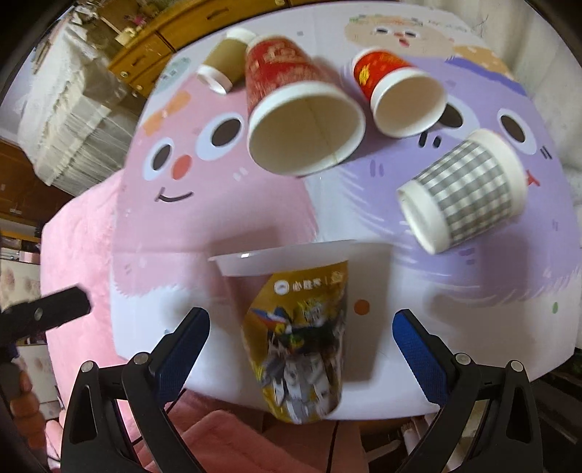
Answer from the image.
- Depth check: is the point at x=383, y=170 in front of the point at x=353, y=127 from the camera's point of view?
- No
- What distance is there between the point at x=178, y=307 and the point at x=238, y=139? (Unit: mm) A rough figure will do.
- Around 204 millimeters
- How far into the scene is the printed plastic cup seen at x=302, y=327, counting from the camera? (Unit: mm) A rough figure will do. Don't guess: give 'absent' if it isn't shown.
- Around 113 millimeters
